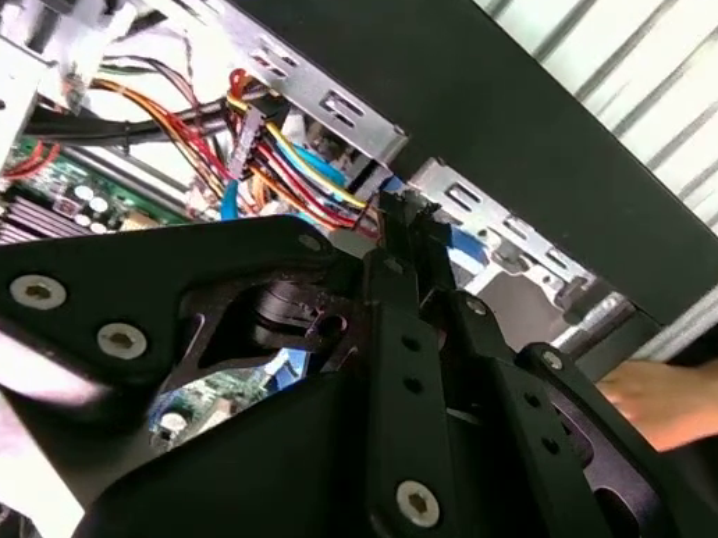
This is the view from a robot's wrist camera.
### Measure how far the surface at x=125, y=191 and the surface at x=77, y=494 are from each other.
28.6 cm

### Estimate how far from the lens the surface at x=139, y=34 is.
28.2 cm

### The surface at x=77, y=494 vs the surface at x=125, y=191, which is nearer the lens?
the surface at x=77, y=494

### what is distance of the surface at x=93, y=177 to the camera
31.3 cm

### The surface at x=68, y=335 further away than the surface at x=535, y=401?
no

